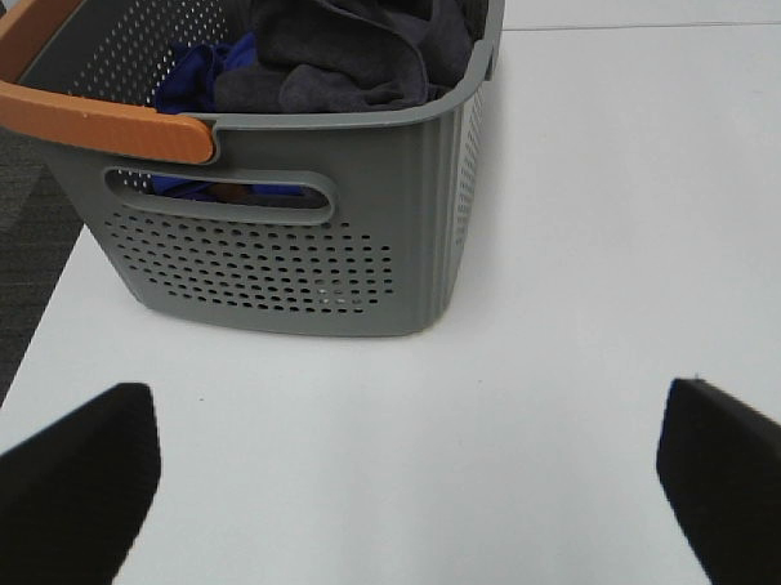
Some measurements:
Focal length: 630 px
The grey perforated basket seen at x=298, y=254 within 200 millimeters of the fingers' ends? no
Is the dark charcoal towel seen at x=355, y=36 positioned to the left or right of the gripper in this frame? Left, no doubt.
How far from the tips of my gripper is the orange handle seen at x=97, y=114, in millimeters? Looks like 243 millimeters.
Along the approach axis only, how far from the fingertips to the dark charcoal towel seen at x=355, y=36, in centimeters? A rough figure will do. 37 centimeters from the fingertips.
